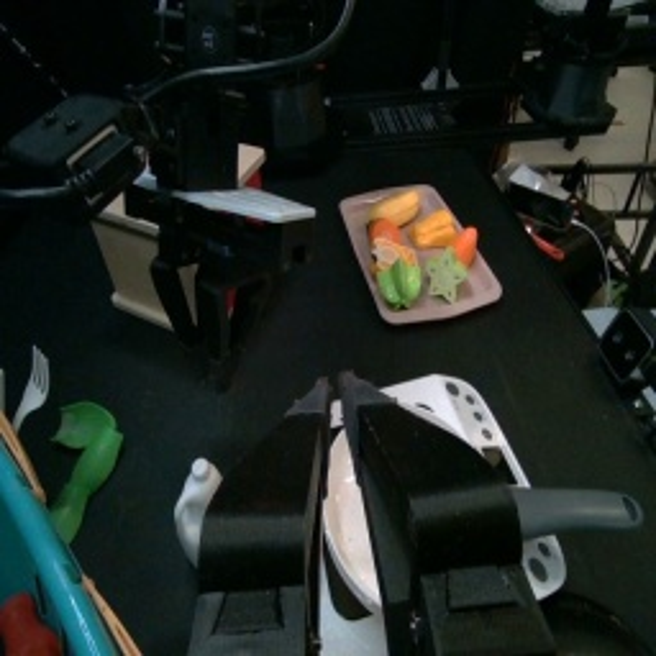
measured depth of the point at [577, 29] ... 67.4 centimeters
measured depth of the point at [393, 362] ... 43.0 centimeters
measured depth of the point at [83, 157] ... 18.1 centimeters
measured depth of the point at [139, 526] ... 33.1 centimeters
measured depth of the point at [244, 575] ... 6.9 centimeters
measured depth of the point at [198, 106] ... 21.1 centimeters
